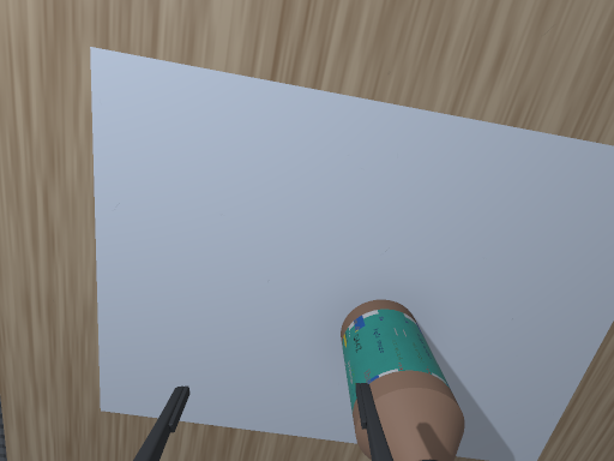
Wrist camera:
In the tool frame, where vertically is pixel column 605, row 223 compared with the gripper's line of pointing? Measure in mm.
17 mm up
Which horizontal and vertical shift centers the end effector on pixel column 73, row 73?
(a) 144 mm right, 124 mm up
(b) 144 mm left, 124 mm up
(c) 144 mm left, 124 mm down
(d) 144 mm right, 124 mm down
b
What's the sideways correction so the jaws line up with the bottle?
(a) 69 mm right
(b) 69 mm left
a
how far left-right is pixel column 605, row 223 relative to the hand
(a) 245 mm left
(b) 245 mm right
b
What lateral offset separates pixel column 154, row 246 from the gripper's fingertips?
(a) 108 mm left
(b) 108 mm right
a
If the gripper moves 30 mm in the direction it points, is it still short of the bottle, or not?
(a) No
(b) Yes
b
